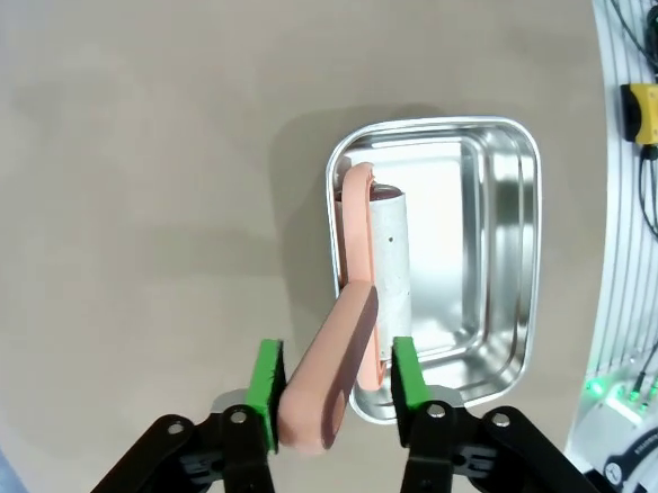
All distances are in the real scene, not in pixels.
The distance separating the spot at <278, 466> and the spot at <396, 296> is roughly 19 centimetres.
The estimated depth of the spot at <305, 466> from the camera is 32 centimetres.
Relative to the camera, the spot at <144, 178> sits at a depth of 24 centimetres.
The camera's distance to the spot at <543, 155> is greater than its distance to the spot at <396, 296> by 4 centimetres.
